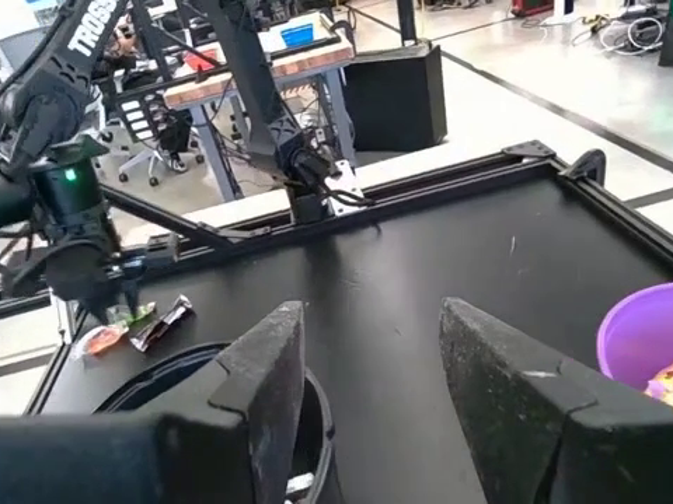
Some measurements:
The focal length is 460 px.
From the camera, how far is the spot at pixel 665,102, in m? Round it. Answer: 2.63 m
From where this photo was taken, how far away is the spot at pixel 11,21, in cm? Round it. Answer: 353 cm
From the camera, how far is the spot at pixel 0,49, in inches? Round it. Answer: 136 in
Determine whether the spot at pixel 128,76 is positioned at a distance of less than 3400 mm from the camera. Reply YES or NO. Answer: YES
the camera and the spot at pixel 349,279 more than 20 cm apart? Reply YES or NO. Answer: YES
